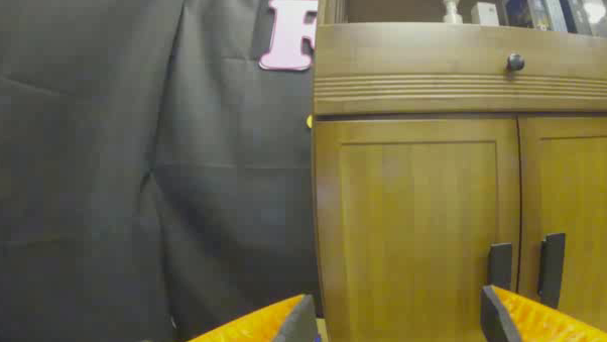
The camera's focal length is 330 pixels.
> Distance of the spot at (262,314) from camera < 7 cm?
No.
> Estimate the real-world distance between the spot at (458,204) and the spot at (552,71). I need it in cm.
Roughly 12.4 cm.
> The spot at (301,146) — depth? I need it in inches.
It's 16.6 in away.
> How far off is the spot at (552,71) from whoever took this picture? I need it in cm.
The spot at (552,71) sits about 15.4 cm away.
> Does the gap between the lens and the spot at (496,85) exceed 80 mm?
Yes.
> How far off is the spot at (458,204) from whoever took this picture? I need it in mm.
About 178 mm.
